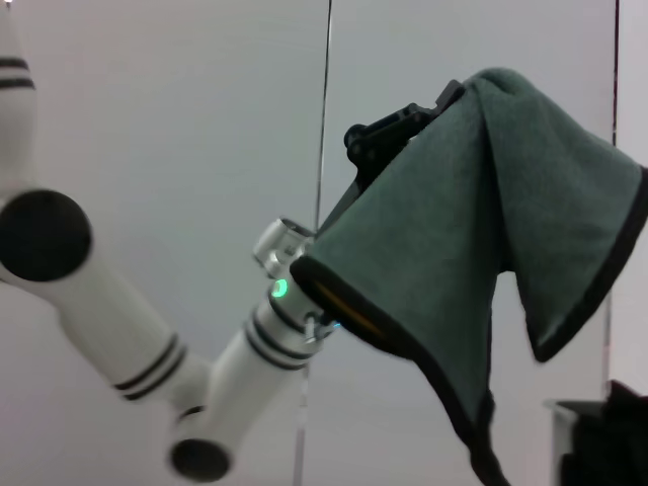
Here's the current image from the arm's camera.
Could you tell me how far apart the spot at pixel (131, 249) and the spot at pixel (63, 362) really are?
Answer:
0.145 m.
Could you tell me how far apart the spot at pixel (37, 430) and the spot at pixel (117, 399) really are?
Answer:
0.090 m.
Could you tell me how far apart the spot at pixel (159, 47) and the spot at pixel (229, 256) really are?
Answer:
0.261 m.
